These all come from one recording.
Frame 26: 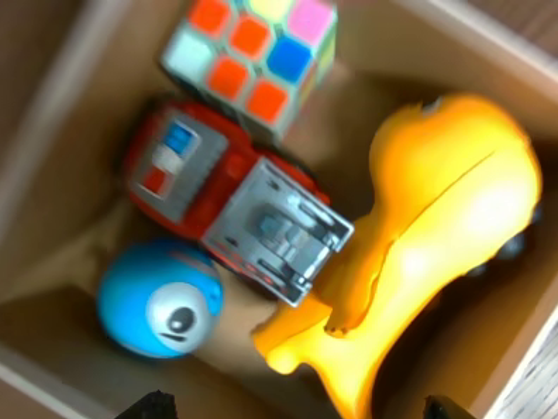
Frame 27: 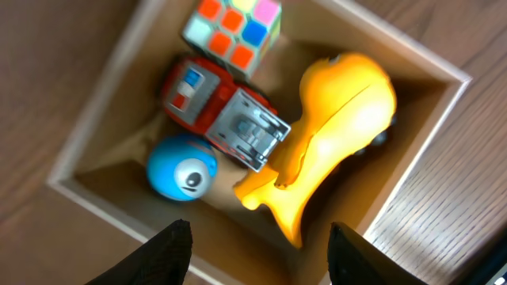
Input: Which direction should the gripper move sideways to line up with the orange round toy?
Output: Right
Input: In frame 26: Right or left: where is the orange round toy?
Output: Right
